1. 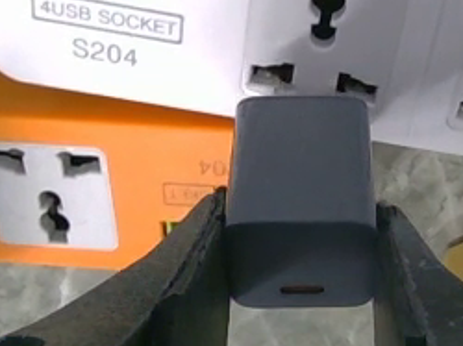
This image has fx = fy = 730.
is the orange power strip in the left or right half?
Left.
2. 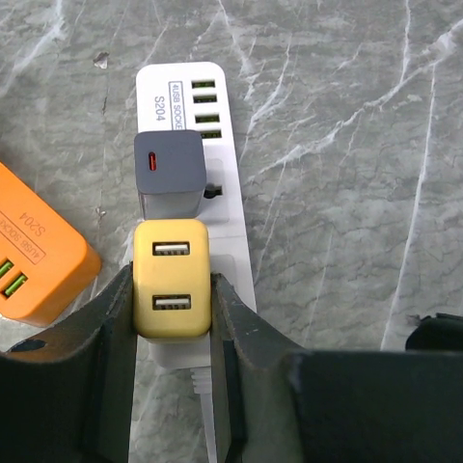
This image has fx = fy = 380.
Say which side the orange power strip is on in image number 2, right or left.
Left.
